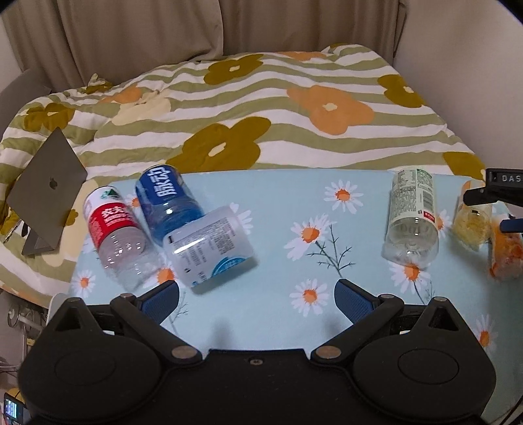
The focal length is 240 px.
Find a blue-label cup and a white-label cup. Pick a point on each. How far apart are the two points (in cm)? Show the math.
Blue-label cup: at (167, 199), depth: about 23.7 cm
White-label cup: at (209, 248), depth: about 21.2 cm
Offset in the image plane: about 6.9 cm
Depth offset = 23.7 - 21.2 = 2.5 cm
Distance = sqrt(offset in the image plane^2 + depth offset^2) = sqrt(6.9^2 + 2.5^2) = 7.3 cm
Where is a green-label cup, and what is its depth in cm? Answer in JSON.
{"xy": [412, 216], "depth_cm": 21.0}
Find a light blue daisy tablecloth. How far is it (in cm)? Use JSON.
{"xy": [268, 203], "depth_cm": 29.7}
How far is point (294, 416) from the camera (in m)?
0.040
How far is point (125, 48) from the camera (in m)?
0.888
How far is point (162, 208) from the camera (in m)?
0.234
